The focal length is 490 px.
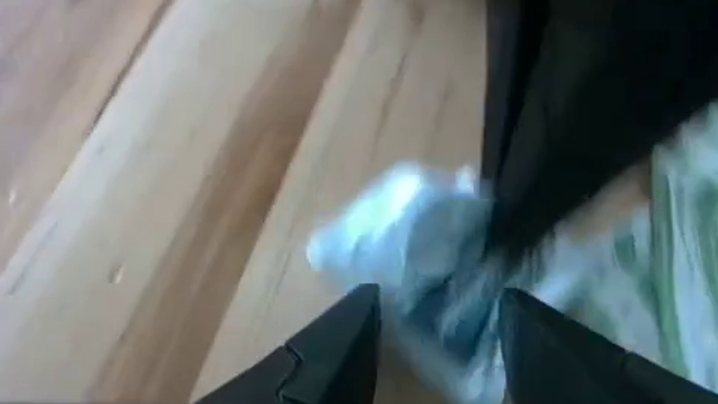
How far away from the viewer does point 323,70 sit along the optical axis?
115mm

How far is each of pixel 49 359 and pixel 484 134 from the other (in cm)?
9.7

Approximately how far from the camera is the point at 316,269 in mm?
95

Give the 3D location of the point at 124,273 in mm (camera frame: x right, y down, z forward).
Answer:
(-41, 13, 89)

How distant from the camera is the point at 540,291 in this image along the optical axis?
0.105 metres

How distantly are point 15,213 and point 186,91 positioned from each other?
0.127ft

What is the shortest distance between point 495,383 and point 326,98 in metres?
0.071

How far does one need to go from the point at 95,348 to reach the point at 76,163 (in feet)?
0.115

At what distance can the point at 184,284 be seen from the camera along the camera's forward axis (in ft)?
0.294

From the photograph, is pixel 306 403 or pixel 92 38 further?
pixel 92 38

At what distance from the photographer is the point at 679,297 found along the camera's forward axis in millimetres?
107

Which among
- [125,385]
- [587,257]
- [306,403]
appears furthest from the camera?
[587,257]

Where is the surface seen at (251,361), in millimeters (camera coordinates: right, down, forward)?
(-19, 28, 87)

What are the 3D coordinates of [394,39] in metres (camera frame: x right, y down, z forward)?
(0.009, -0.040, 0.122)

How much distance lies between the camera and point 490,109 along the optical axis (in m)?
0.112

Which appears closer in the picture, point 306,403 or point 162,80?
point 306,403

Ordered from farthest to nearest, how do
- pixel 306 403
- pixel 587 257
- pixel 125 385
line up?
1. pixel 587 257
2. pixel 125 385
3. pixel 306 403

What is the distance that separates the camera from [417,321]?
9.4 cm

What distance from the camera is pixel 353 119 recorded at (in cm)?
10.8

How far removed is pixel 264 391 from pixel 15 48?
0.095 metres

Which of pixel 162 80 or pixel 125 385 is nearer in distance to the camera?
pixel 125 385

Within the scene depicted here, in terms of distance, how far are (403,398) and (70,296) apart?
61 millimetres

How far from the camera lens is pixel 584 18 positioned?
83 mm
